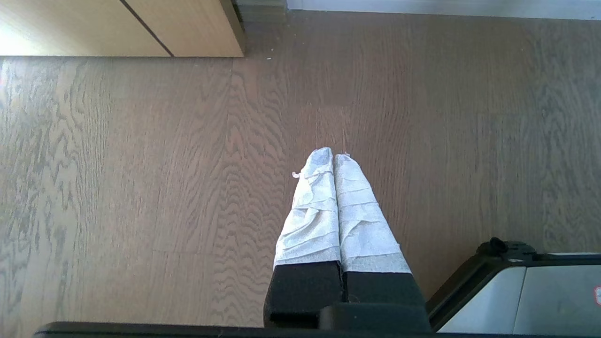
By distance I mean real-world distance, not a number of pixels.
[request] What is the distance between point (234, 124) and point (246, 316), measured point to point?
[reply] 40.9 cm
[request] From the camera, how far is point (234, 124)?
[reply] 68.1 cm
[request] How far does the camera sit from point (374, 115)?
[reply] 68.0 cm
